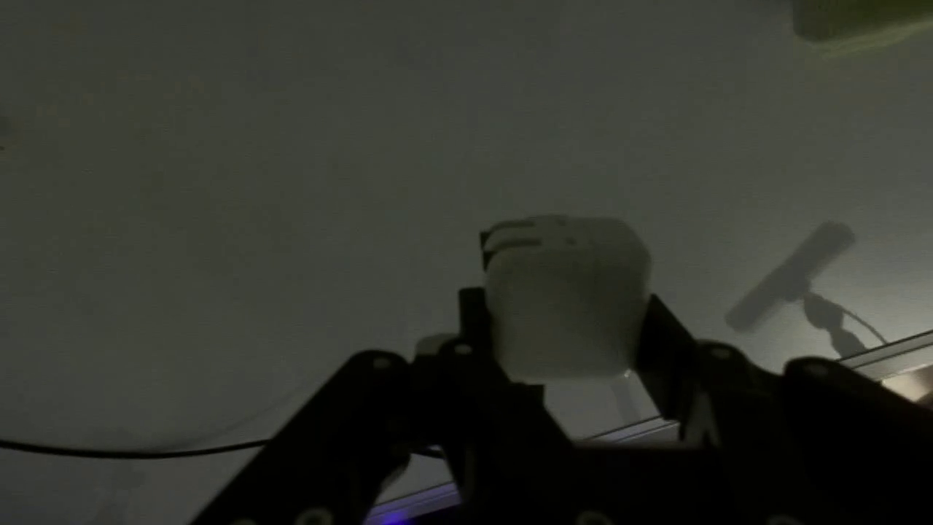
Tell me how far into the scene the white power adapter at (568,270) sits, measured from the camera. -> Roughly 14.0 centimetres from the viewpoint.
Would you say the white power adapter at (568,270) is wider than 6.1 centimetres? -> No.
